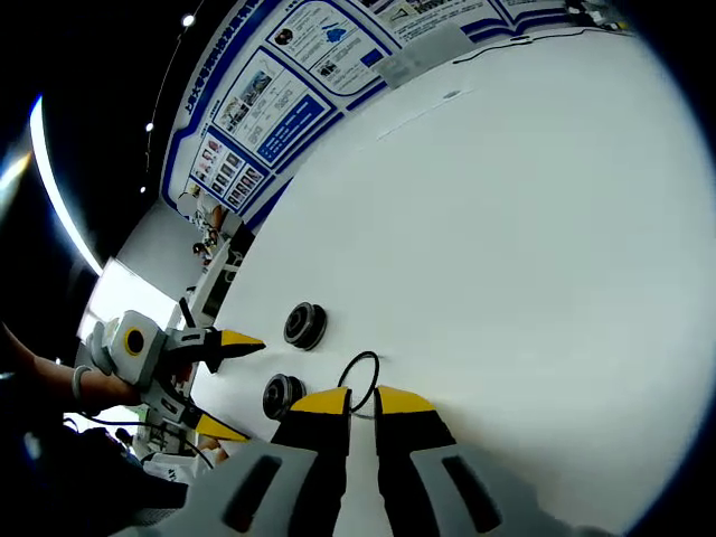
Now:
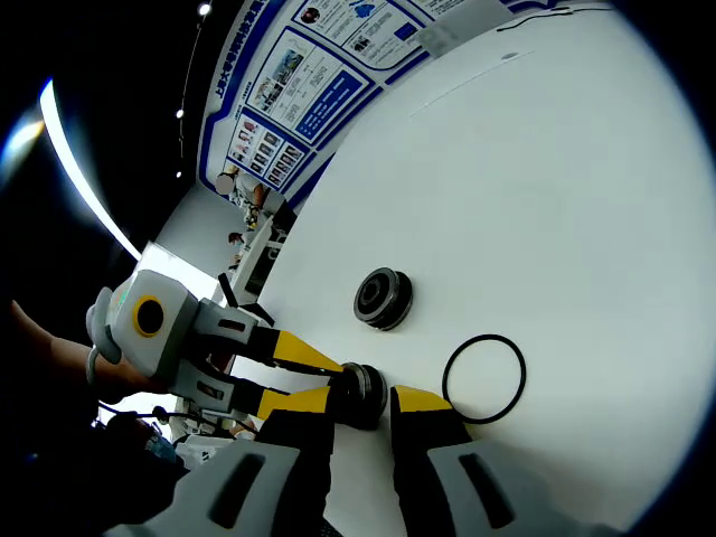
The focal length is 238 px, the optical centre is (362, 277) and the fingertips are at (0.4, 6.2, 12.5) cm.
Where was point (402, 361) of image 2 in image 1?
[316, 373]
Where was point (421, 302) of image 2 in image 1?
[335, 327]
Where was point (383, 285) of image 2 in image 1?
[302, 316]
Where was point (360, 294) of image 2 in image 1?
[288, 322]
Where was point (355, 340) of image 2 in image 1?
[285, 358]
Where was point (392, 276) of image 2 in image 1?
[309, 309]
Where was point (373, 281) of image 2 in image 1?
[296, 312]
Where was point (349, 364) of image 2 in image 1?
[279, 375]
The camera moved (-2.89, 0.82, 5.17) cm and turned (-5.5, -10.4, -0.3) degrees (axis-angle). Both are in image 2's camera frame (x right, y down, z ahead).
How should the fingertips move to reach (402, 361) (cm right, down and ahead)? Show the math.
Same point in image 1: (316, 373)
Lens distortion: too large to triangulate
Depth by eye ~ 13.8 cm
Right of the camera ~ 2.4 cm
Down from the camera ~ 5.2 cm
Offset = (right, down, depth) - fingertips = (2.4, 5.2, 13.8) - (0.4, 6.2, 12.5) = (2.0, -1.0, 1.3) cm
Between the fingers? maybe
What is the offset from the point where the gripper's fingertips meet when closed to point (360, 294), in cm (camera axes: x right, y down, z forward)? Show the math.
Same point in image 1: (288, 322)
Lens distortion: too large to triangulate
Depth by eye ~ 17.3 cm
Right of the camera = (x - centre x) * depth / focal length = (360 - 362) * 17.3 / 238 = -0.1 cm
Down from the camera = (y - centre y) * depth / focal length = (294 - 277) * 17.3 / 238 = 1.2 cm
Offset = (right, down, depth) - fingertips = (-0.1, 1.2, 17.3) - (0.4, 6.2, 12.5) = (-0.5, -5.0, 4.8) cm
Between the fingers? no
